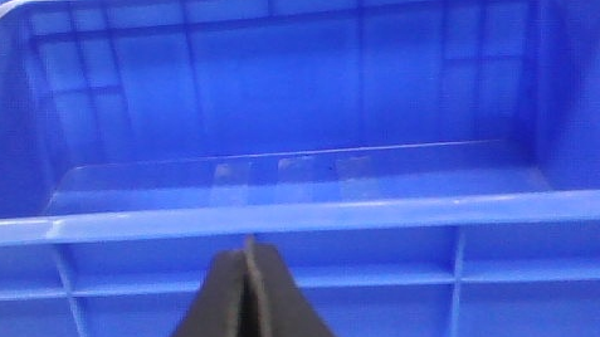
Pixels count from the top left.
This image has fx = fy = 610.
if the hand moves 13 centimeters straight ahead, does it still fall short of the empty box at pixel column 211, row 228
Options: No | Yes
No

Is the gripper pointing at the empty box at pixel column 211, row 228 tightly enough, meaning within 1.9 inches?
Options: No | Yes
Yes

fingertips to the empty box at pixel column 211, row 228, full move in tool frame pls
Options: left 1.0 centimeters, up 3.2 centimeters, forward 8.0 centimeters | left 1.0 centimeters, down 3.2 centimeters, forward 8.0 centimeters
left 1.0 centimeters, down 3.2 centimeters, forward 8.0 centimeters

